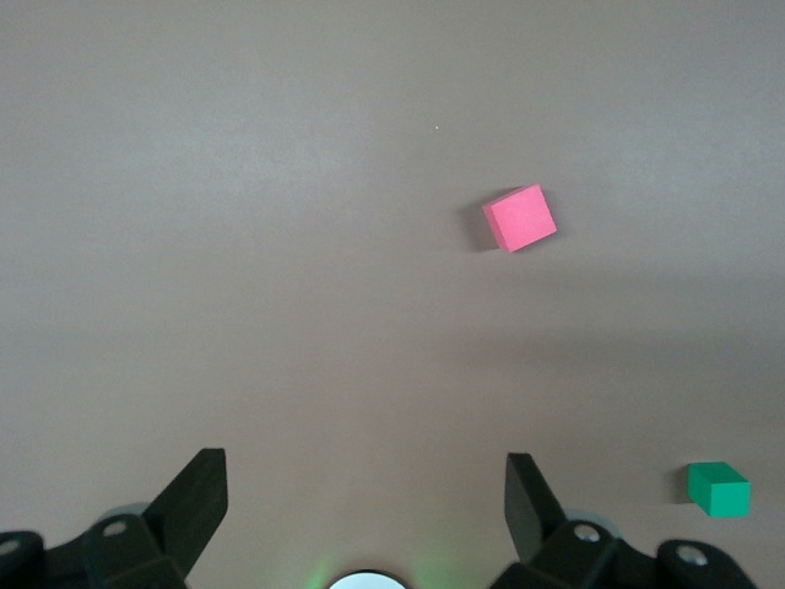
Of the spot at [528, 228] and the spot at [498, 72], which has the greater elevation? The spot at [528, 228].
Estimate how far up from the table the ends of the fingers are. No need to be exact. 18 in.
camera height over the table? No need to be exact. 24 in.
